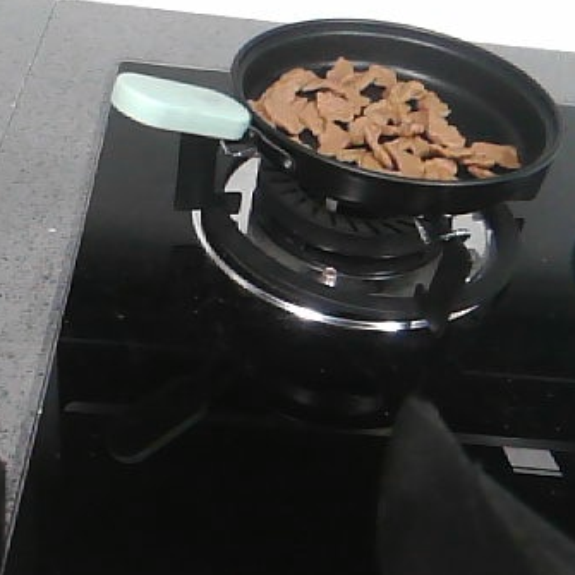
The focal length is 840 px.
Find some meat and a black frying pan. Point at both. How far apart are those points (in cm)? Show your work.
Meat: pixel (369, 119), depth ≈ 42.8 cm
Black frying pan: pixel (498, 105), depth ≈ 45.2 cm
Difference across the image ≈ 7.4 cm
Depth difference = 45.2 - 42.8 = 2.4 cm
Distance = √(difference across the image² + depth difference²) = √(7.4² + 2.4²) = 7.8 cm
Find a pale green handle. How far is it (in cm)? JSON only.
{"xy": [155, 102], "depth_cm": 32.2}
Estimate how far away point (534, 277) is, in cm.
46.2
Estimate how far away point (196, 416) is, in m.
0.366
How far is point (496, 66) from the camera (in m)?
0.457
